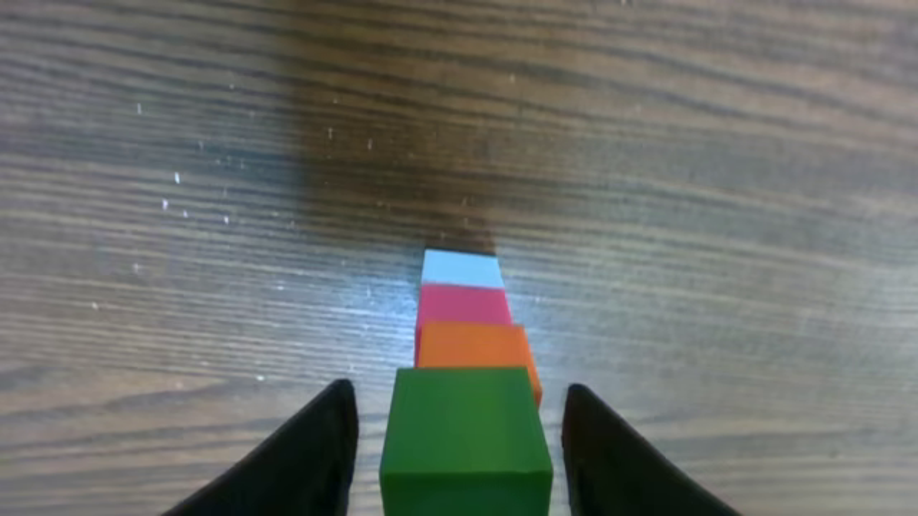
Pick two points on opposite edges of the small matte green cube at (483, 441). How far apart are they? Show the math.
Actual size ≈ 2.6 cm
Edges: (385, 441), (545, 441)
Apparent size = 545 − 385 = 160 px
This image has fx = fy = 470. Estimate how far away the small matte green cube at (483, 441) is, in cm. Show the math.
Depth = focal length × actual size ÷ apparent size = 470 × 2.6 ÷ 160 = 7.6 cm
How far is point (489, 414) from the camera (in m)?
0.079
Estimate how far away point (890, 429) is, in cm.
19.8
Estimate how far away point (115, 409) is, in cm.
18.9
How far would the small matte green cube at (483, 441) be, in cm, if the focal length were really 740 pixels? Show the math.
Depth = focal length × actual size ÷ apparent size = 740 × 2.6 ÷ 160 = 12.0 cm
